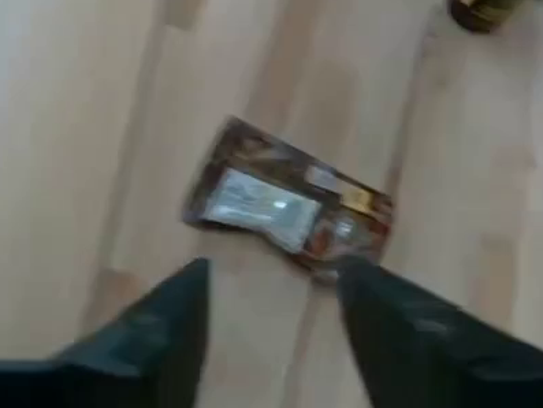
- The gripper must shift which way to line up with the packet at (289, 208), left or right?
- Right.
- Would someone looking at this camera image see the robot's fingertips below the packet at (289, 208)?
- Yes.
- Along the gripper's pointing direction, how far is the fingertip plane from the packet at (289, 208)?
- 176 mm.
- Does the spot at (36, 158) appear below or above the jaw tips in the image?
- Above.
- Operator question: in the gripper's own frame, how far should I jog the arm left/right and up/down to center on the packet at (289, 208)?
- 28 mm to the right; 51 mm down.
